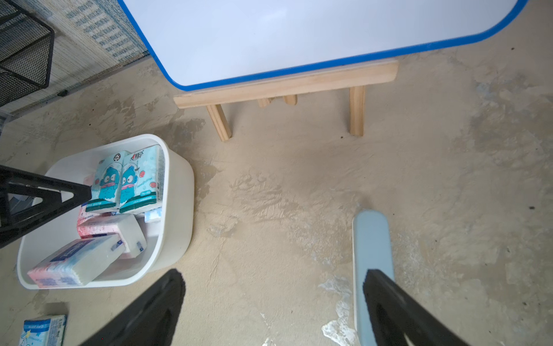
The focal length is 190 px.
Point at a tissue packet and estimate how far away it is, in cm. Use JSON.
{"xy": [143, 173], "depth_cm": 24.4}
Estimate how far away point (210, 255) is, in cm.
25.4
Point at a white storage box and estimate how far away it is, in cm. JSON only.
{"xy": [168, 234], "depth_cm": 21.7}
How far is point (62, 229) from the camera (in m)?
0.29
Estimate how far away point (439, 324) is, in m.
0.06
